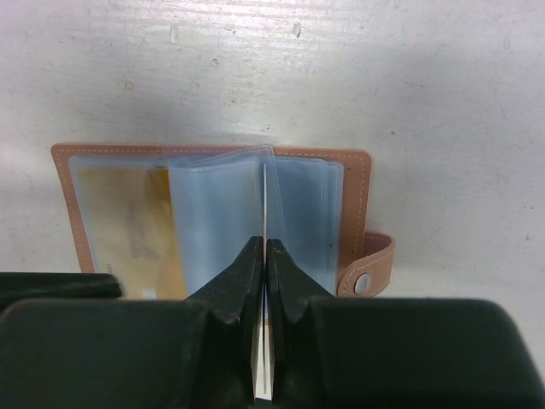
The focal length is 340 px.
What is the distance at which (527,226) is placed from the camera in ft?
0.505

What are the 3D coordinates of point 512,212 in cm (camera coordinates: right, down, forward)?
(10.9, 0.4, 15.3)

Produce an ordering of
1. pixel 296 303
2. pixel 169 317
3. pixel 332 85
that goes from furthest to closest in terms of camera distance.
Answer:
pixel 332 85 → pixel 296 303 → pixel 169 317

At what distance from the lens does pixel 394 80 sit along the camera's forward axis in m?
0.139

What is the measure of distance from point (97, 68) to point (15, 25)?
0.041m

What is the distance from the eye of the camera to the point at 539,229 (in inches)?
6.05

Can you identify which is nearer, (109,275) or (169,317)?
(169,317)

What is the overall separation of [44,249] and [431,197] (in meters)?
0.218

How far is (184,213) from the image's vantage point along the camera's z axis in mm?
160

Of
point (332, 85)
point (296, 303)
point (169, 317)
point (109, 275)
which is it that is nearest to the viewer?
point (169, 317)

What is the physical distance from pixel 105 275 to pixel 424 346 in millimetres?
104

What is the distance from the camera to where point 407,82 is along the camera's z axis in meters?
0.138

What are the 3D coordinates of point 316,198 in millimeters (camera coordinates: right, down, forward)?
(21, -3, 157)

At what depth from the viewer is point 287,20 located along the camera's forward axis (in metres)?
0.136

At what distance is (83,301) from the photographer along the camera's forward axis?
0.034 meters

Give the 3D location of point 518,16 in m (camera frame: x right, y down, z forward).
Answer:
(0.092, -0.070, 0.124)

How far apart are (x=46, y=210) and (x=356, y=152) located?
173 mm

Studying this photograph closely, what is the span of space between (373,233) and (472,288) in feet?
0.197

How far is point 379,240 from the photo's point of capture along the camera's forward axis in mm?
165

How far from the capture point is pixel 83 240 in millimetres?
187

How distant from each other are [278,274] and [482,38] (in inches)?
4.71

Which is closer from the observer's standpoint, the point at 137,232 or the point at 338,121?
the point at 338,121

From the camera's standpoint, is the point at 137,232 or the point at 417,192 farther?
the point at 137,232
